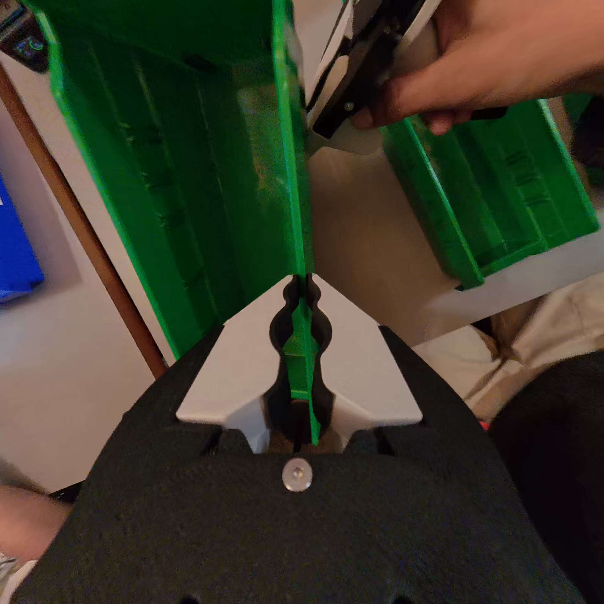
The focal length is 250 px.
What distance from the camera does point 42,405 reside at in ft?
1.414

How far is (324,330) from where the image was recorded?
0.099 meters

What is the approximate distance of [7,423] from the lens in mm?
445

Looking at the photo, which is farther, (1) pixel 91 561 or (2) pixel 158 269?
(2) pixel 158 269

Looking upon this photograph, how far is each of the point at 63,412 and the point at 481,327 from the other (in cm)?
78.8

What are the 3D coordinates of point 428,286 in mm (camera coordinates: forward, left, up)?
(340, -170, 21)

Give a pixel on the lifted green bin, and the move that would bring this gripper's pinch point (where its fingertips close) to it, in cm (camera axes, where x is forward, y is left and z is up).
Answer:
(183, 170), offset (2.9, 8.5, 8.0)

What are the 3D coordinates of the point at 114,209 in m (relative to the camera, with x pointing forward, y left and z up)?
(0.139, 0.103, 0.051)

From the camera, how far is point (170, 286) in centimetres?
17.3

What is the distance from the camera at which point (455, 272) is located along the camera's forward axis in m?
0.291

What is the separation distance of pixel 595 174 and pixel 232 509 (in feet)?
1.535

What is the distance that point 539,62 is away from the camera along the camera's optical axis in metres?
0.112

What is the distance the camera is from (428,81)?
0.134 m

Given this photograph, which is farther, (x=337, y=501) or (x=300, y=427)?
(x=300, y=427)

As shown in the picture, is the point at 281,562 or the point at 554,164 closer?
the point at 281,562

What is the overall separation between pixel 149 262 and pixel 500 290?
0.393 meters

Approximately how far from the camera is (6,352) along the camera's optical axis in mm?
424

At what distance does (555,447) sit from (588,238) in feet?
0.903
